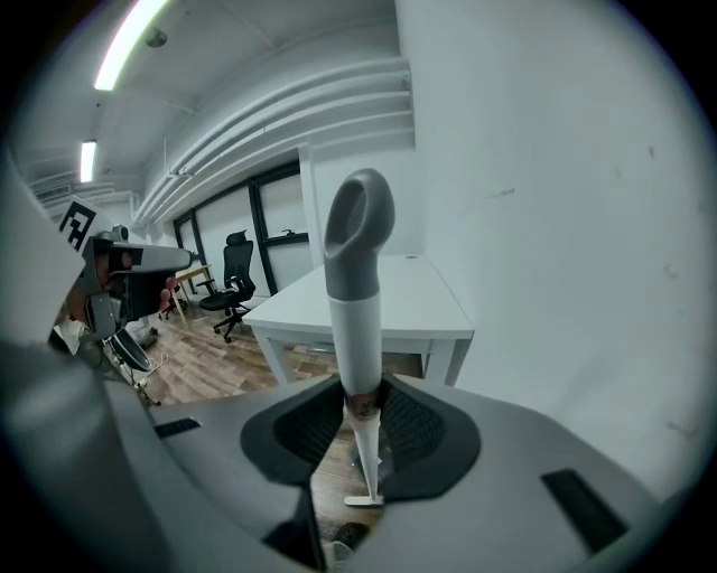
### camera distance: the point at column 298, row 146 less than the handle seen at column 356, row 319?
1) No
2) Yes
1) No

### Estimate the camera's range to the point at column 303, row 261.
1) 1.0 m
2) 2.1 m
2) 2.1 m

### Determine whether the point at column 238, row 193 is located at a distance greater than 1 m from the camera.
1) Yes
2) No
1) Yes

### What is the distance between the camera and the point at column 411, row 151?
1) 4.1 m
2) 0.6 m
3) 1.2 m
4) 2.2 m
3) 1.2 m

